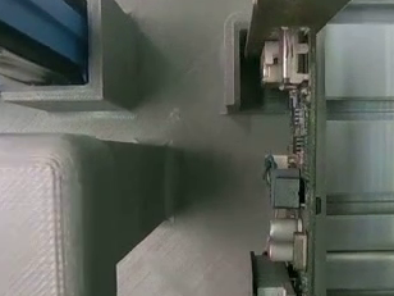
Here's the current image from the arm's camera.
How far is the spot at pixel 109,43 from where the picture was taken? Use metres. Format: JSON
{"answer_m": 0.176}
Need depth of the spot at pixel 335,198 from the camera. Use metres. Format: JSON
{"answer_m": 0.206}
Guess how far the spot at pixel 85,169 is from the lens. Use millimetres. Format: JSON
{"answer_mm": 69}
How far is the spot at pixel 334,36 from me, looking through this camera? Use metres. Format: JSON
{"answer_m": 0.206}
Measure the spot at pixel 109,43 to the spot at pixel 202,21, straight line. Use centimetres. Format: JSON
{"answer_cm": 4.6}
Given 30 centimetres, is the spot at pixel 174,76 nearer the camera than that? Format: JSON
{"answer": true}
